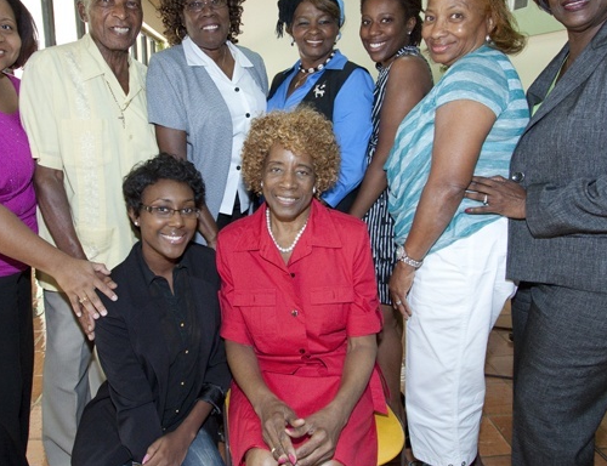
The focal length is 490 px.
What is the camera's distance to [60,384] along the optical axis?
1897 millimetres

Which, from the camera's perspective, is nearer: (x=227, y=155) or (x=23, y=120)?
(x=23, y=120)

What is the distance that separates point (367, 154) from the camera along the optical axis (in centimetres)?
207

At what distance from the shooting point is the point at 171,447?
1.56 m

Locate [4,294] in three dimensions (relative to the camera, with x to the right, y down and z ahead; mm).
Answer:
(-1028, 209, 1681)

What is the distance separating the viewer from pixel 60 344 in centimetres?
187

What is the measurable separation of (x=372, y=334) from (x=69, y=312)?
111 cm

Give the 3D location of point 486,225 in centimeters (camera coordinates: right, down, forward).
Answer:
(60, -3, 163)

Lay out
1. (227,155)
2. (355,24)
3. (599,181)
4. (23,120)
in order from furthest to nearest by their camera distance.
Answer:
(355,24) > (227,155) > (23,120) > (599,181)

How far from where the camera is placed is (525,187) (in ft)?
5.20

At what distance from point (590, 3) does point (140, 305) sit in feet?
5.44

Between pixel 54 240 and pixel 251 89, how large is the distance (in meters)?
1.01

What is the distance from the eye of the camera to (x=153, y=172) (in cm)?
163

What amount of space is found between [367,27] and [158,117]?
997 mm

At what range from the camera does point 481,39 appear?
1.64 m

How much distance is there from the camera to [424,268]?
5.60ft

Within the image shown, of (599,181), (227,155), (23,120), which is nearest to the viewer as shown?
(599,181)

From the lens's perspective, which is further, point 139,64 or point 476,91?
point 139,64

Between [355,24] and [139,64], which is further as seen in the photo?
[355,24]

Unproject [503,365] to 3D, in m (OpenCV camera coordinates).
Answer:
(1.30, 0.86, 3.31)

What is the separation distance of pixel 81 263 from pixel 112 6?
944mm

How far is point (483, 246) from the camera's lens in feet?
5.38

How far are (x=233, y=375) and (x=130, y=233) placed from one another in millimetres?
654
